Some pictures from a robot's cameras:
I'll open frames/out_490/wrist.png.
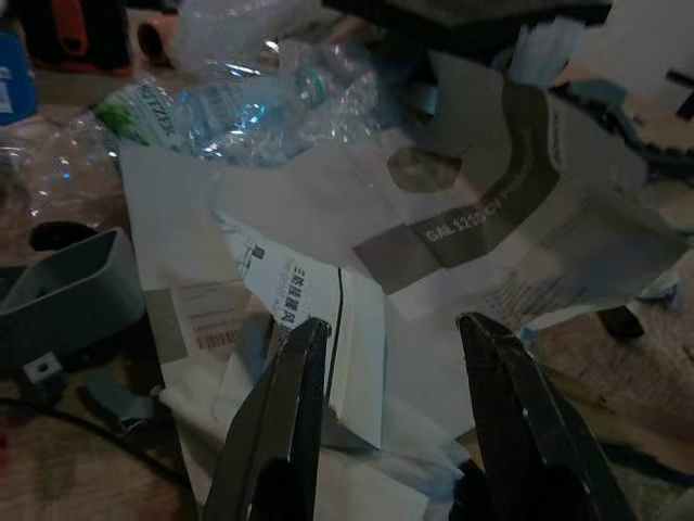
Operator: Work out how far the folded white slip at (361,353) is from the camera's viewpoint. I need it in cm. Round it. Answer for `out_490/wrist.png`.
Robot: Roughly 18 centimeters.
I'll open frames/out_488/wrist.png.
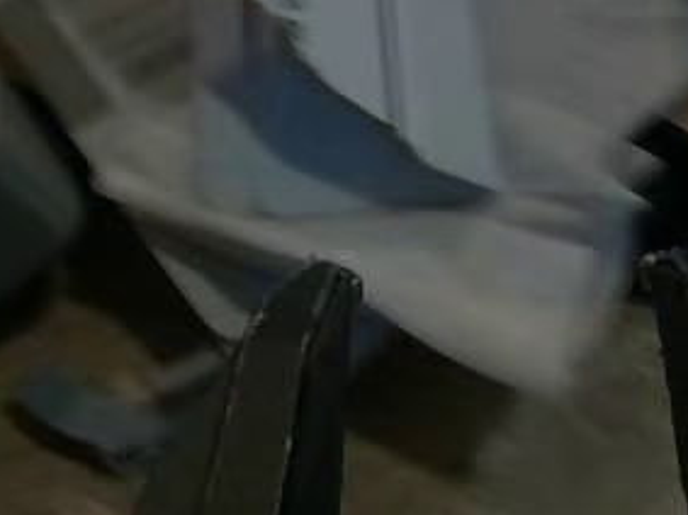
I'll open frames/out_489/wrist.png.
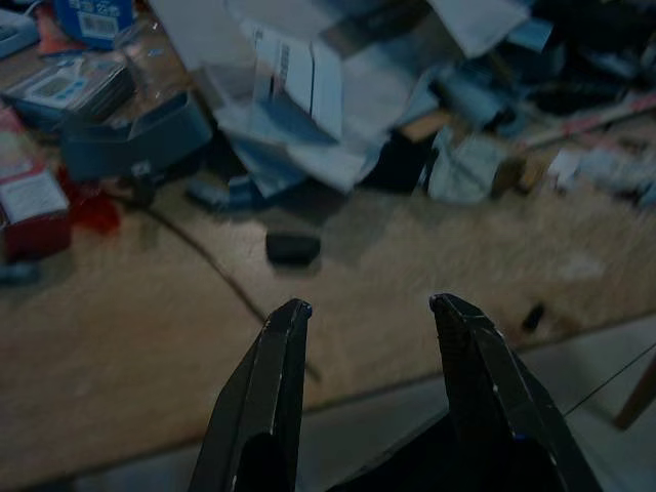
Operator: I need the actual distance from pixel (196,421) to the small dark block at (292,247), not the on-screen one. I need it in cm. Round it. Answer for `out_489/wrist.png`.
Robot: That's roughly 11 centimeters.
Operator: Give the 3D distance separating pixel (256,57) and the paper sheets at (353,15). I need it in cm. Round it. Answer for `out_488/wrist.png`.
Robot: ~3 centimeters
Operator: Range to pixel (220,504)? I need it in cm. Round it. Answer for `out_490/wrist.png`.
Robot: 6 centimeters, roughly.
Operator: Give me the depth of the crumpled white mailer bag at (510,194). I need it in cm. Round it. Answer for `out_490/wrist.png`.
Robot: I'd estimate 26 centimeters.
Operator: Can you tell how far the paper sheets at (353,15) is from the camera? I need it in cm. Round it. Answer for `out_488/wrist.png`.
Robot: 20 centimeters, roughly.
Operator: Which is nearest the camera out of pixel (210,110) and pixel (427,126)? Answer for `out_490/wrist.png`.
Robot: Pixel (210,110) is in front.
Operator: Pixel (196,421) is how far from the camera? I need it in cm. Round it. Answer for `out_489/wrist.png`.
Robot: Roughly 19 centimeters.
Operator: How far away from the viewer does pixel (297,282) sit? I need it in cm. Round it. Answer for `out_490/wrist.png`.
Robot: The depth is 18 centimeters.
